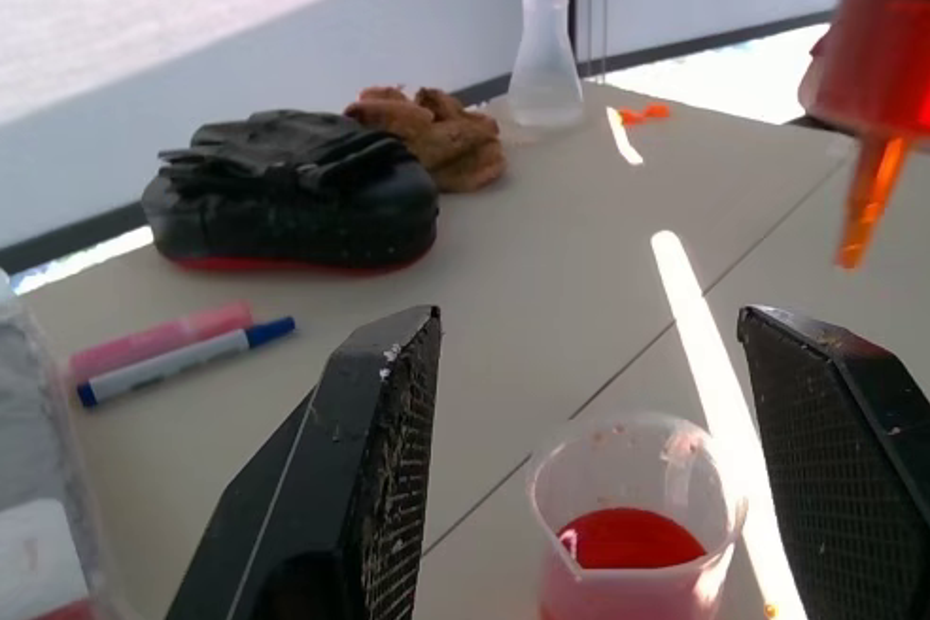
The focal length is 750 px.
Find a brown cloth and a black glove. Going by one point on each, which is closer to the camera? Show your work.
Brown cloth: at (430, 127), depth ~ 64.1 cm
Black glove: at (286, 184), depth ~ 51.1 cm
Compare the depths: 51.1 < 64.1
Answer: black glove
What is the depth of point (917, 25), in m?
0.15
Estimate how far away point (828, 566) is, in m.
0.08
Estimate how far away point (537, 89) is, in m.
0.78
